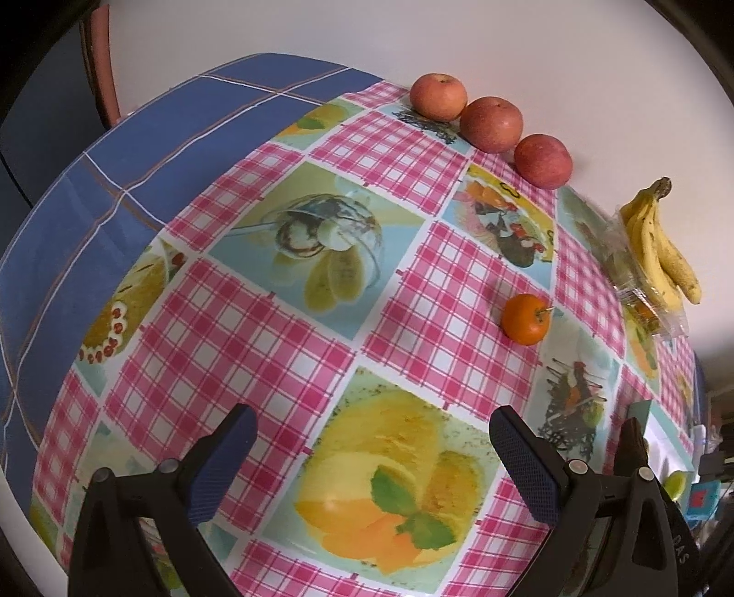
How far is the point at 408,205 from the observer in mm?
206

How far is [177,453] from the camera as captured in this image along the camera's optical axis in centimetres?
11.6

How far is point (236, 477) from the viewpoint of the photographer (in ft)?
0.394

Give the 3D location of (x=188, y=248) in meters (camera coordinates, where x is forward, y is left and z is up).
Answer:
(0.157, 0.124, 0.050)

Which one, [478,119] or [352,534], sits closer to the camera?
[352,534]

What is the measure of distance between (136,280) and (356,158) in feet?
0.656

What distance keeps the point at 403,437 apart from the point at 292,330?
0.283 ft

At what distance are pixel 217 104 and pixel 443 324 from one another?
1.161 feet

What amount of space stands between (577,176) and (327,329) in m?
0.421

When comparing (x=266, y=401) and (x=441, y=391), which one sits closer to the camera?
(x=266, y=401)

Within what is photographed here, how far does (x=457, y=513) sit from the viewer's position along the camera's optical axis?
0.136m

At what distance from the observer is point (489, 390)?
6.64 inches

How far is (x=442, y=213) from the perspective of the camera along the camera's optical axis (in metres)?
0.210

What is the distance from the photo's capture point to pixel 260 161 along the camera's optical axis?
0.196m

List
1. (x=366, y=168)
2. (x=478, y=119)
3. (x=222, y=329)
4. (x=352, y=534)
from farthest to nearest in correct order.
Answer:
(x=478, y=119), (x=366, y=168), (x=222, y=329), (x=352, y=534)

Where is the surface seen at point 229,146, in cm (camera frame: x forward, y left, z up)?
(19.8, 13.2, 16.3)

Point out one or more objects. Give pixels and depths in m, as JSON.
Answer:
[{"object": "table", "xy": [258, 321], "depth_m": 0.152}, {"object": "orange", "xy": [525, 319], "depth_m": 0.164}]

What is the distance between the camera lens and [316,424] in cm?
14.1
